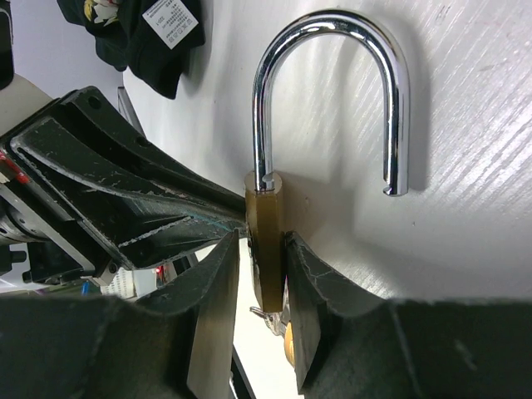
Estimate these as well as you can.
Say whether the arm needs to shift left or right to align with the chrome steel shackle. Right
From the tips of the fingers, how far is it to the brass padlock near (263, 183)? 4.0 cm
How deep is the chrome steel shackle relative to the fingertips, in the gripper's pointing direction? 1.9 cm
